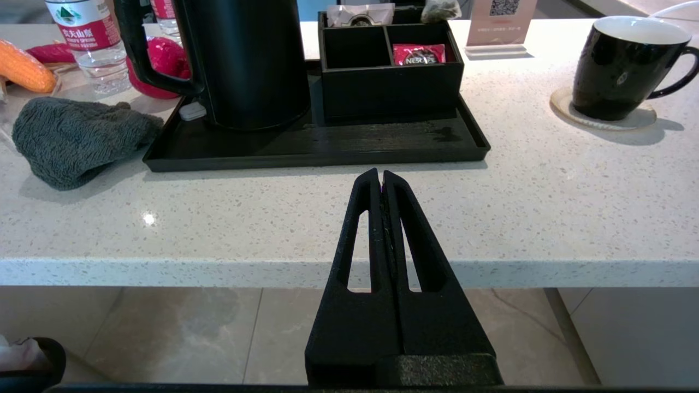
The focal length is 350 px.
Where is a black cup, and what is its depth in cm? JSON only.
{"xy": [617, 65], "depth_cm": 38.0}
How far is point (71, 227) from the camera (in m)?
0.309
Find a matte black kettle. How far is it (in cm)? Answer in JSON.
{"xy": [251, 60], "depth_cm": 35.8}
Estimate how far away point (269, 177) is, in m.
0.356
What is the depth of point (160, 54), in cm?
44.0
